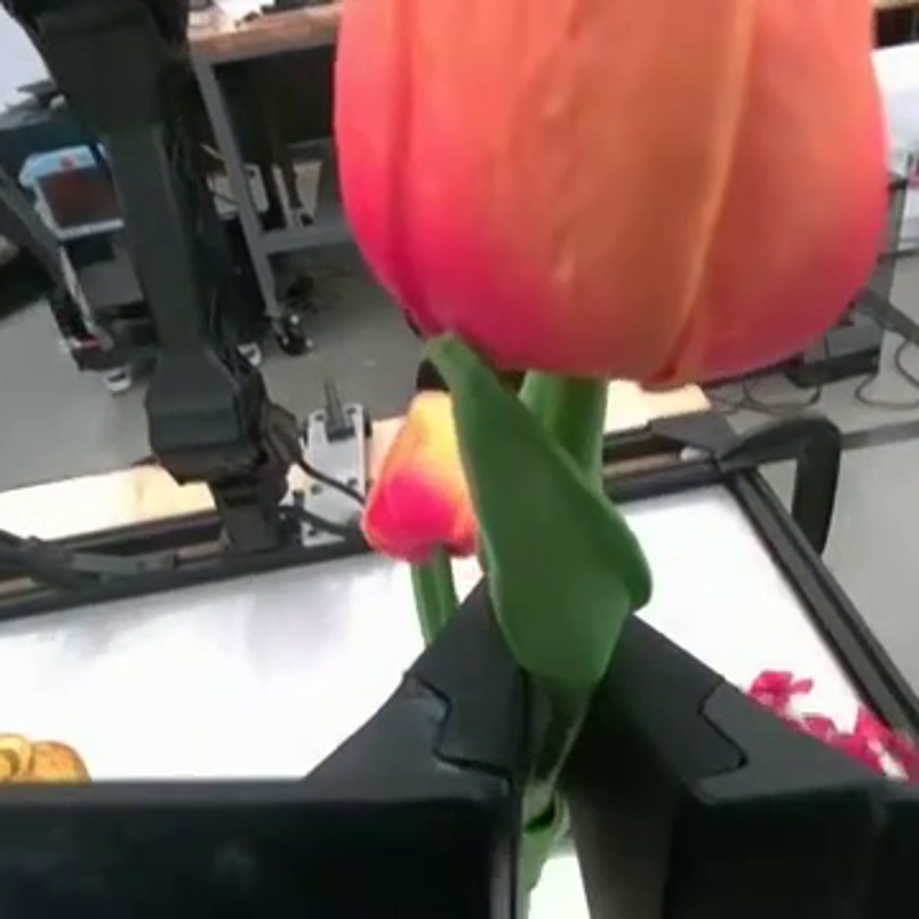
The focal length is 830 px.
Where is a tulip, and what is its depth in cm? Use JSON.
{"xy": [616, 154], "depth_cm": 6.1}
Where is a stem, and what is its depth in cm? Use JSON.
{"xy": [435, 573], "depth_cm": 19.8}
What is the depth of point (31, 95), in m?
2.555
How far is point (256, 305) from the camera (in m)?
2.772
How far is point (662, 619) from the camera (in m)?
0.534
